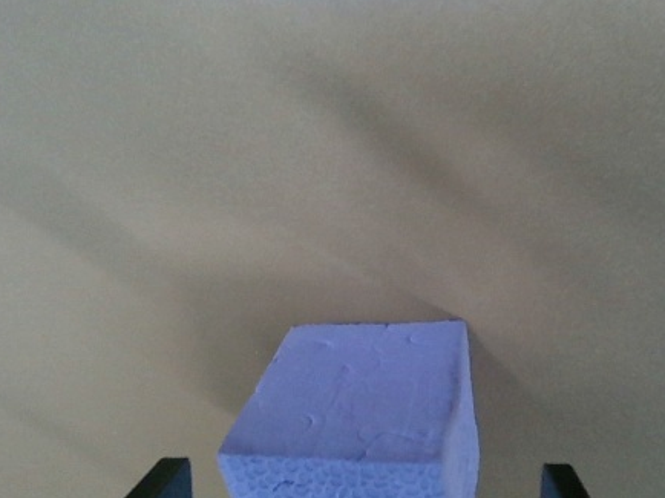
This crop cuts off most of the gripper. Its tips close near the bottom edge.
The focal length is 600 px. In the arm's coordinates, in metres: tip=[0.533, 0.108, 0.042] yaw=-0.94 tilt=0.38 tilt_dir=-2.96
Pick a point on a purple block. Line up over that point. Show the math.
Purple block: at (350, 452)
Spot straight below the gripper: (367, 493)
Offset right in the image: about -0.002 m
Offset up in the image: about 0.021 m
Image right, in the arm's axes = (cos(yaw), sin(yaw)) = (cos(-0.94), sin(-0.94)) = (0.590, -0.808)
Image up, in the arm's axes = (-sin(yaw), cos(yaw)) = (0.808, 0.590)
Move = offset right * image right + offset up * image up = -0.002 * (0.590, -0.808) + 0.021 * (0.808, 0.590) = (0.016, 0.014) m
Goal = tip + move = (0.533, 0.108) + (0.016, 0.014) = (0.549, 0.122) m
Length of the move = sqrt(0.016^2 + 0.014^2) = 0.021 m
Lined up before the move (within 0.02 m)? 0.021 >= 0.02, so no
